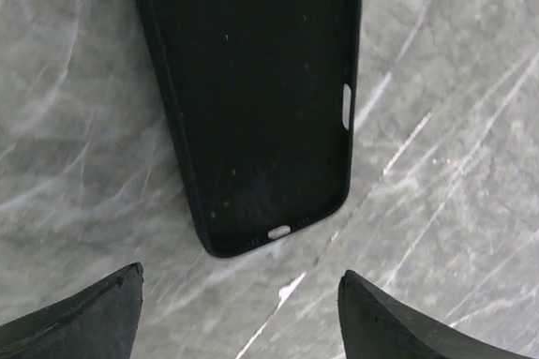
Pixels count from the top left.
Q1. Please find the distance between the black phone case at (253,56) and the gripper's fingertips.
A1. 0.080 metres.

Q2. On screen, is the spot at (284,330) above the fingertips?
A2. No.

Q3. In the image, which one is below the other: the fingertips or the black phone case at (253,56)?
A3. The fingertips.

